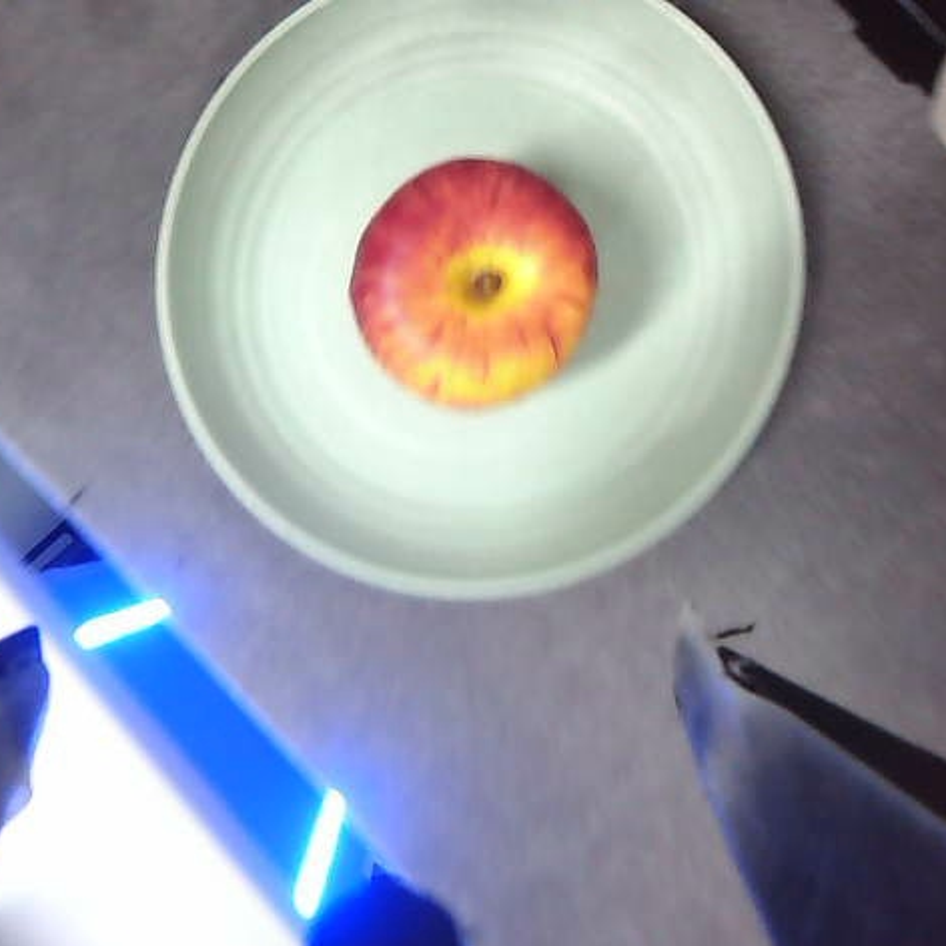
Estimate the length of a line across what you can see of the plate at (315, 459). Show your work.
True span ≈ 20.0 cm
Opposite edges: (157, 300), (802, 300)
Span in pixels = 802 - 157 = 645 px
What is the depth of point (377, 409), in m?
0.311
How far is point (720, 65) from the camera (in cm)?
26.1
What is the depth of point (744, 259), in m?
0.276
